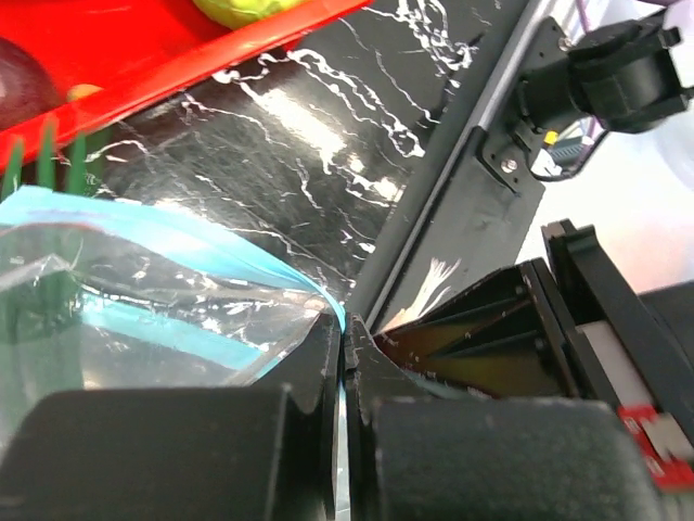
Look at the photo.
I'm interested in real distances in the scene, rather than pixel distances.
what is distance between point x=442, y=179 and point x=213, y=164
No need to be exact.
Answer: 22 centimetres
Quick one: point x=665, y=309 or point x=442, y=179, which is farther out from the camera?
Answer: Point x=442, y=179
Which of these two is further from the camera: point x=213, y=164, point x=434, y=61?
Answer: Point x=434, y=61
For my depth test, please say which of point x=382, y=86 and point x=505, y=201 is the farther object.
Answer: Point x=505, y=201
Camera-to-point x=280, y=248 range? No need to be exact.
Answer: 33 centimetres
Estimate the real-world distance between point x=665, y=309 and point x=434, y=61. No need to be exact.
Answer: 34 centimetres
